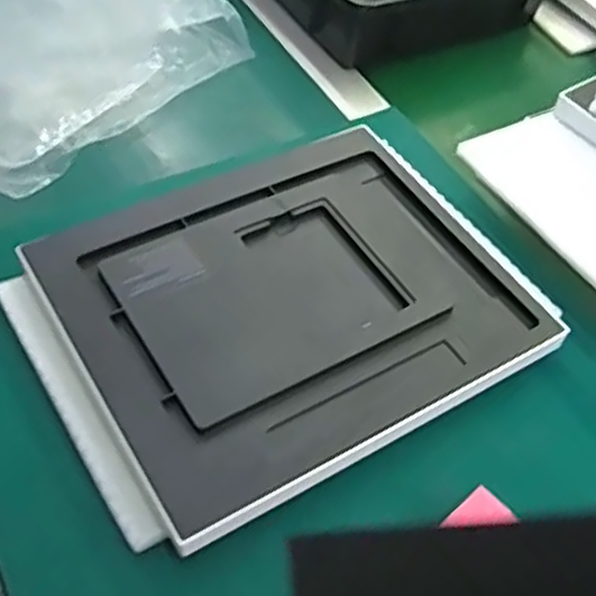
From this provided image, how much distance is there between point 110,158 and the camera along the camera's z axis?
652 millimetres

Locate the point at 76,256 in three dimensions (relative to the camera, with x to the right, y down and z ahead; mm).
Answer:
(-154, -29, 538)

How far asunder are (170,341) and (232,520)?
0.416 ft

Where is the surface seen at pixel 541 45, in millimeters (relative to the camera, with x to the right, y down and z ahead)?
(265, -275, 844)

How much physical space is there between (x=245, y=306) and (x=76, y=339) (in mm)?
113

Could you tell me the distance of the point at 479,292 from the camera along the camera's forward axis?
55.8 cm

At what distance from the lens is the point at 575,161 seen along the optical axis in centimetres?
61.5

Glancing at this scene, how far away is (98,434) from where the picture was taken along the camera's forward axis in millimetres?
476

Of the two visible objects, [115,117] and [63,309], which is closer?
[63,309]

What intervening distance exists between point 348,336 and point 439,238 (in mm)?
135

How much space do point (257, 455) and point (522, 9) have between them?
0.604 metres

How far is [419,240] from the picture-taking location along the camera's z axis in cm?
58.9

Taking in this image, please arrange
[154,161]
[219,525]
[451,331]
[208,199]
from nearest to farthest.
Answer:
[219,525]
[451,331]
[208,199]
[154,161]

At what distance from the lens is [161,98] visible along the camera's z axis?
700 mm

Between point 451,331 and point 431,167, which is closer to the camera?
point 451,331

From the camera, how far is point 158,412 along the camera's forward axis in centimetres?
46.9

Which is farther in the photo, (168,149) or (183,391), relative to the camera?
(168,149)

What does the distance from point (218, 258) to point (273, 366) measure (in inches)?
3.90

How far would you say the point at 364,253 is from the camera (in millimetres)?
570

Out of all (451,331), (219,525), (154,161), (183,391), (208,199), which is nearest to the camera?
(219,525)

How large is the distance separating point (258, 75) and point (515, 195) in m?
0.287

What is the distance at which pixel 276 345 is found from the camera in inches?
19.92

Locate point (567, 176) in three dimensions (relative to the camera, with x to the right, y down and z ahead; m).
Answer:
(0.213, -0.096, 0.609)
